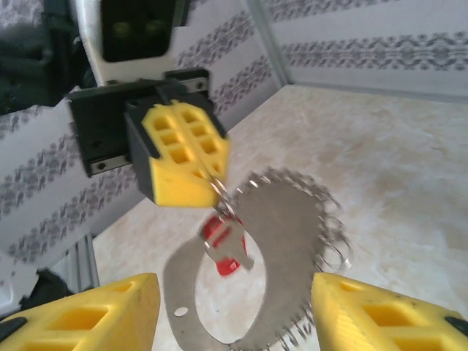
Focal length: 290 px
Would moving the gripper ahead by 3 cm carry its fingertips past the red plastic tag located at (227, 266)?
[1] Yes
[2] No
Answer: 2
is the gripper's straight-ahead path more than 1.3 cm wide of the key located at (223, 245)?
[1] Yes
[2] No
Answer: 1
Does a 3 cm forward stroke of the gripper carry the fingertips past the key located at (223, 245)?
[1] Yes
[2] No
Answer: 2
